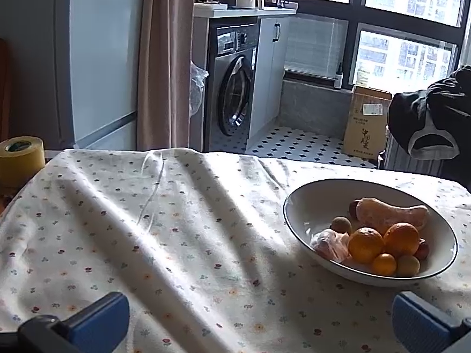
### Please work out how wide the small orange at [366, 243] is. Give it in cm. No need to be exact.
Approx. 4 cm.

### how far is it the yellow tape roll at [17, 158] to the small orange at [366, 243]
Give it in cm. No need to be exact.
Approx. 46 cm.

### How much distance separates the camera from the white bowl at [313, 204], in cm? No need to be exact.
Approx. 49 cm.

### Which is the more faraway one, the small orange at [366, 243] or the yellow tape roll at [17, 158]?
The yellow tape roll.

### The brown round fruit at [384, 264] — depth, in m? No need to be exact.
Approx. 0.39 m.

